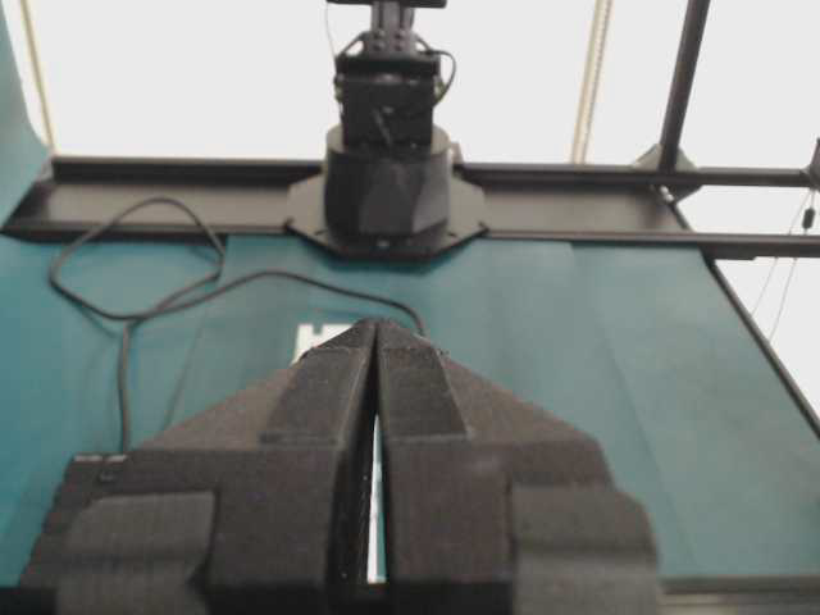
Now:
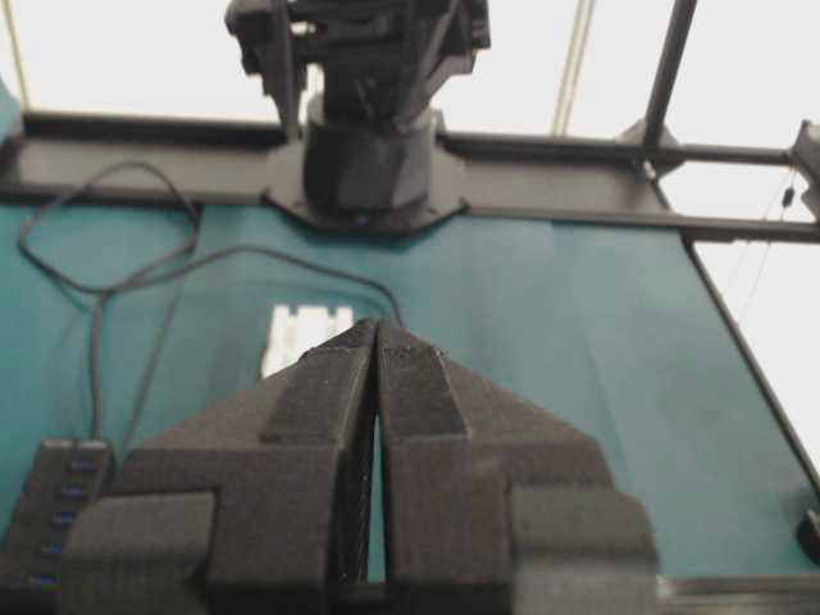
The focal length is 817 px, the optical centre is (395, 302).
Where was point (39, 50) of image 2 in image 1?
[67, 104]
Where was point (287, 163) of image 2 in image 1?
[308, 194]
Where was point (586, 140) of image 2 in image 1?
[604, 166]
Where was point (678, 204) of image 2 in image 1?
[697, 224]
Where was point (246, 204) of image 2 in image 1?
[269, 234]
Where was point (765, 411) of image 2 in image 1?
[796, 416]
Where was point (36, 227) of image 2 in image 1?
[65, 261]
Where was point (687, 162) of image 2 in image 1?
[704, 185]
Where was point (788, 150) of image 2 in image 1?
[805, 169]
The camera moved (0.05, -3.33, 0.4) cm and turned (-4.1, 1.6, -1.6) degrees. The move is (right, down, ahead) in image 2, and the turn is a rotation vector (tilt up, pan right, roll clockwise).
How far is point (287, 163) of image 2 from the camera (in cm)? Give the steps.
Same point in image 1: (308, 194)
Lens distortion: small
Without the rotation = (308, 194) rotated by (4.1, -1.6, 1.6) degrees = (288, 131)
Shift in y = 131 - 163 = -32 px
Pixels from centre = 131 - 302 = -171 px
Depth = (focal length · move down - pixels from centre · move ahead) / shift = (817 · (-3.33) - (-171) · 0.4) / (-32) = (-2720.61 - (-68.4)) / (-32) = -2652.21 / (-32) = 82.9 cm
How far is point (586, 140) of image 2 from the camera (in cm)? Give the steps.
Same point in image 1: (604, 166)
Lens distortion: small
Without the rotation = (604, 166) rotated by (4.1, -1.6, 1.6) degrees = (587, 112)
Shift in y = 112 - 140 = -28 px
Pixels from centre = 112 - 302 = -190 px
Depth = (focal length · move down - pixels from centre · move ahead) / shift = (817 · (-3.33) - (-190) · 0.4) / (-28) = (-2720.61 - (-76)) / (-28) = -2644.61 / (-28) = 94.5 cm
